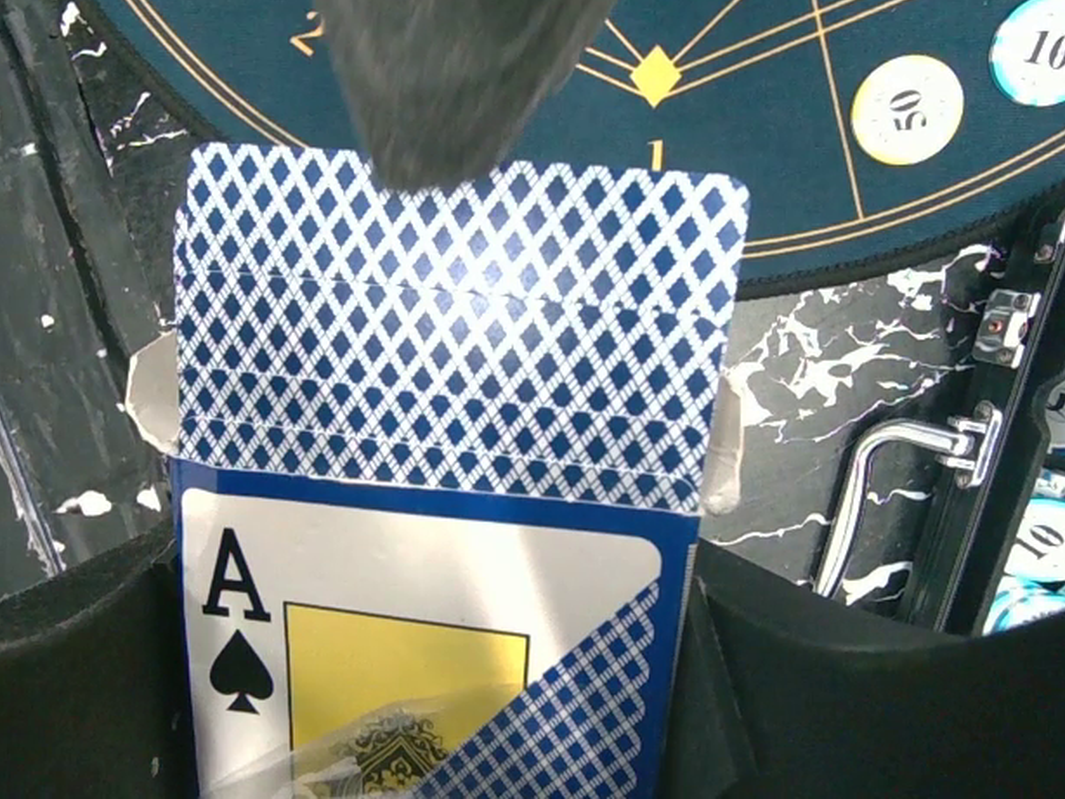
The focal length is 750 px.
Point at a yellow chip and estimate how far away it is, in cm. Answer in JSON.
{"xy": [909, 96], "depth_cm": 28.7}
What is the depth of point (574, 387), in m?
0.080
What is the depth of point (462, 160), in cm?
7.6
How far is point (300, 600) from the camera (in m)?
0.093
